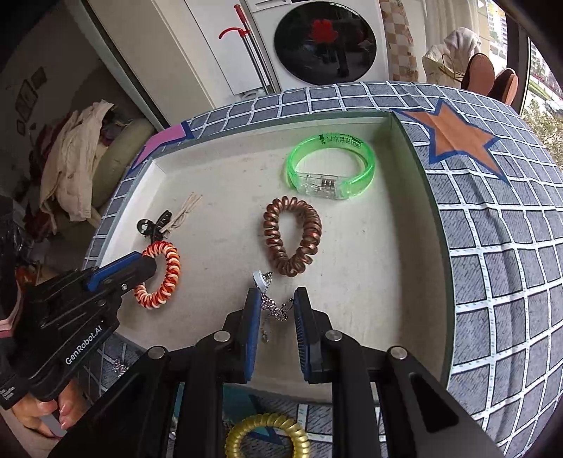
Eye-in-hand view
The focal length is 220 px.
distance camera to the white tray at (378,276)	12.5 centimeters
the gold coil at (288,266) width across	3.8 centimeters
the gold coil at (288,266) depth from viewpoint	13.1 centimeters
